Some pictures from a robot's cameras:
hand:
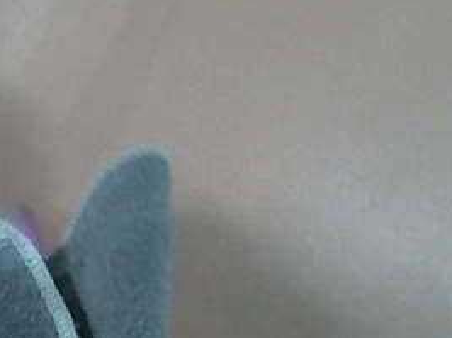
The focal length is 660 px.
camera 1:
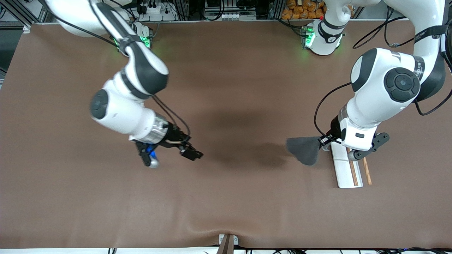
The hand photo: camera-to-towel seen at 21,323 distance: 6.6 in
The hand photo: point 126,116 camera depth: 17.0 in
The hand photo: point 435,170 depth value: 18.8 in
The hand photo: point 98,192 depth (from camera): 7.6 in
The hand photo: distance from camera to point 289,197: 18.1 in
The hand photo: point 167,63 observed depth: 17.1 in
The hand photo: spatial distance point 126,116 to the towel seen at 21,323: 10.8 in
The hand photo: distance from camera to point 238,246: 17.9 in
